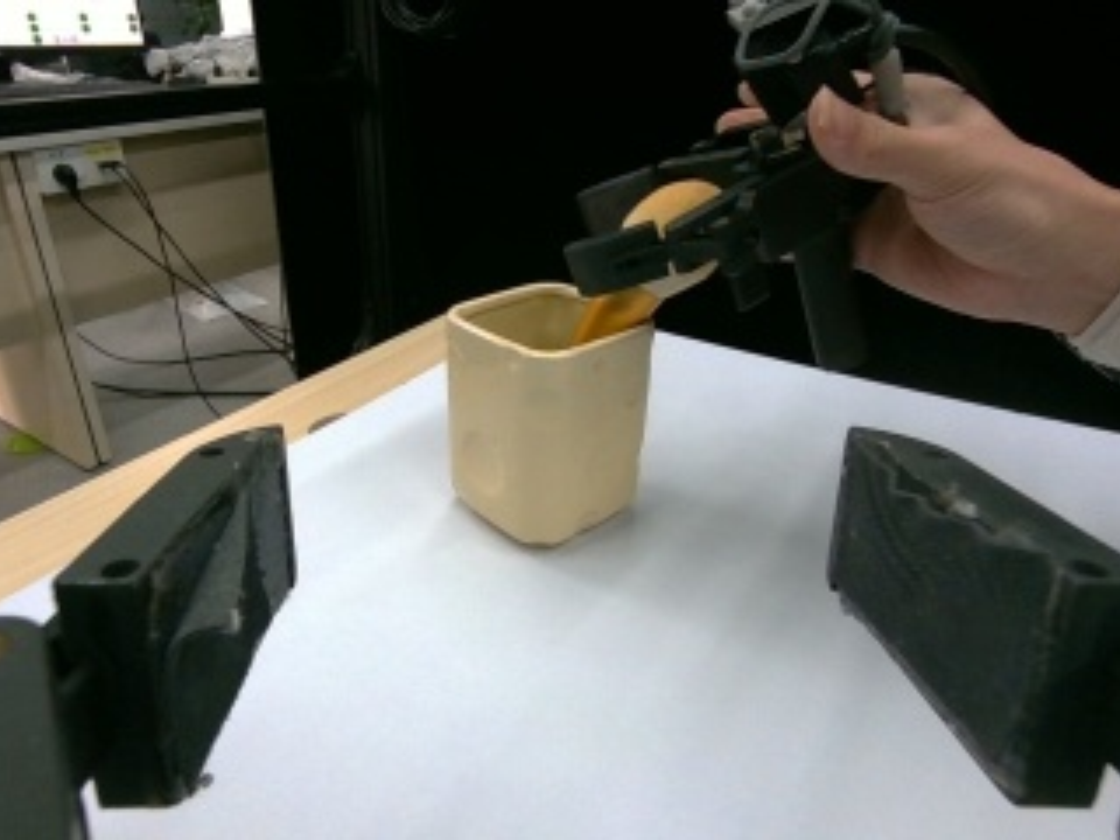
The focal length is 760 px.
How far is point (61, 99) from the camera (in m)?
0.996
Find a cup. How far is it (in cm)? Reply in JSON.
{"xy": [547, 397], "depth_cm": 33.6}
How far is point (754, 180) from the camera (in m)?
0.306
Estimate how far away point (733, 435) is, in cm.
49.4
